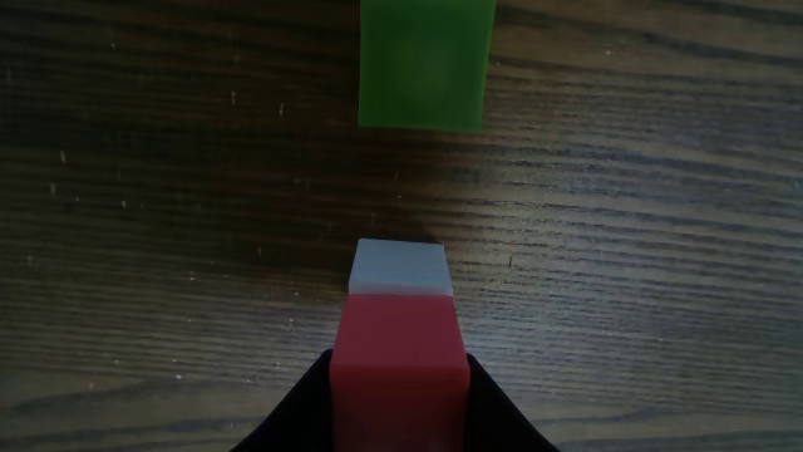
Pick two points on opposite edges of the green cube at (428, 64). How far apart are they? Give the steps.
Real size ≈ 2.6 cm
Opposite edges: (360, 63), (487, 66)
Apparent size = √((487 − 360)² + (66 − 63)²) = 127 px
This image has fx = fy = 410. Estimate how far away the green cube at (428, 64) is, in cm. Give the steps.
Depth = focal length × real size / apparent size = 410 × 2.6 / 127 = 8.4 cm
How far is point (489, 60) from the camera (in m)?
0.105
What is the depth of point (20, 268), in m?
0.128
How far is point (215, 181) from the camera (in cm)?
11.7
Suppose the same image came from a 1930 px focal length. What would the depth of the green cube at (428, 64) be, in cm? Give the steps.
Depth = focal length × real size / apparent size = 1930 × 2.6 / 127 = 39.5 cm
